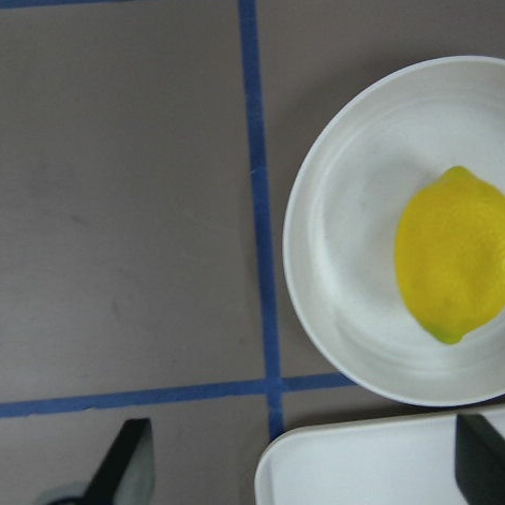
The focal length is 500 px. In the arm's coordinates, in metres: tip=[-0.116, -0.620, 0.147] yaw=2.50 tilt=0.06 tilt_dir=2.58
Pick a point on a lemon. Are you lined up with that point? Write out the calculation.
Lemon: at (458, 239)
Spot straight below the gripper: (269, 315)
Error right in the image ≈ 0.091 m
Error up in the image ≈ 0.050 m
Image right, in the arm's axes = (cos(yaw), sin(yaw)) = (cos(2.50), sin(2.50)) = (-0.801, 0.598)
Image up, in the arm's axes = (-sin(yaw), cos(yaw)) = (-0.598, -0.801)
Move = error right * image right + error up * image up = 0.091 * (-0.801, 0.598) + 0.050 * (-0.598, -0.801) = (-0.103, 0.014) m
Target = tip + move = (-0.116, -0.620) + (-0.103, 0.014) = (-0.219, -0.606) m
Distance to move = sqrt((-0.103)^2 + 0.014^2) = 0.104 m
Lined up (within 0.02 m)? 0.104 >= 0.02, so no
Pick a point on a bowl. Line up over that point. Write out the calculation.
Bowl: at (491, 116)
Spot straight below the gripper: (269, 315)
Error right in the image ≈ 0.130 m
Error up in the image ≈ 0.117 m
Image right, in the arm's axes = (cos(yaw), sin(yaw)) = (cos(2.50), sin(2.50)) = (-0.801, 0.598)
Image up, in the arm's axes = (-sin(yaw), cos(yaw)) = (-0.598, -0.801)
Move = error right * image right + error up * image up = 0.130 * (-0.801, 0.598) + 0.117 * (-0.598, -0.801) = (-0.174, -0.016) m
Target = tip + move = (-0.116, -0.620) + (-0.174, -0.016) = (-0.290, -0.636) m
Distance to move = sqrt((-0.174)^2 + (-0.016)^2) = 0.175 m
Lined up to begin with (within 0.02 m)? 0.175 >= 0.02, so no
